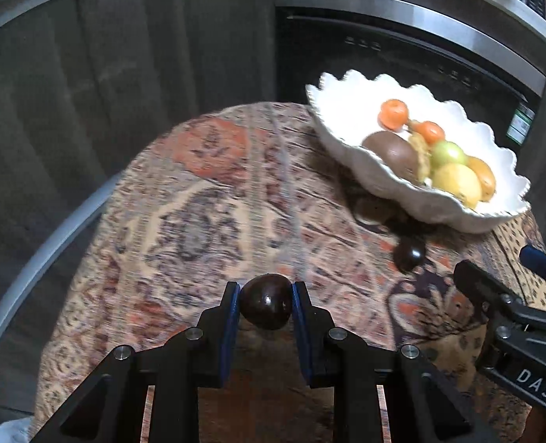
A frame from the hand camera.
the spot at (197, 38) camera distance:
0.328 m
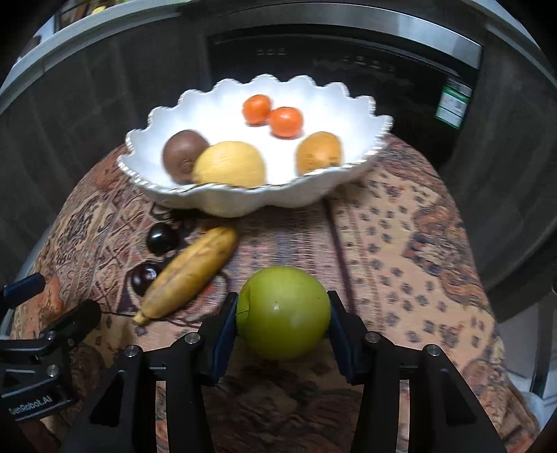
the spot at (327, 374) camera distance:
0.111 m
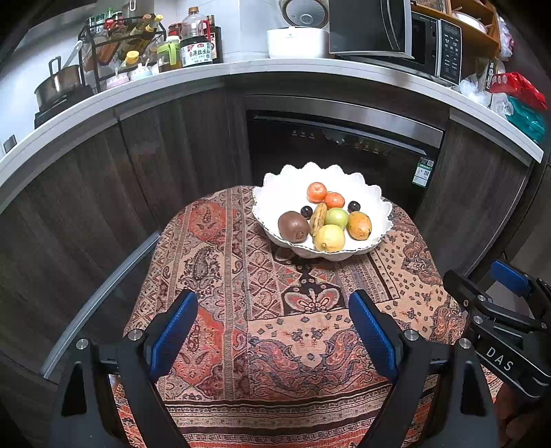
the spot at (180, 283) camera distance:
0.350 m
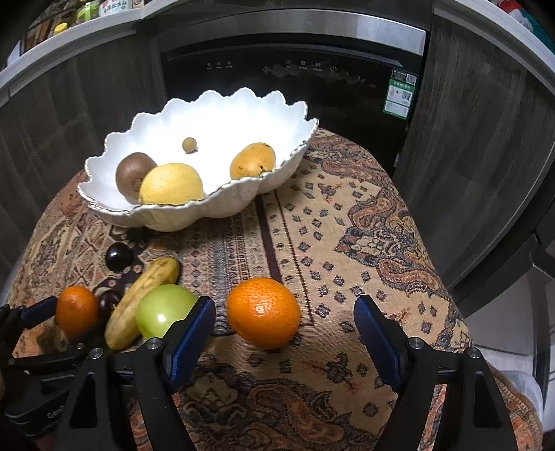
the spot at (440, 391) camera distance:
0.093 m
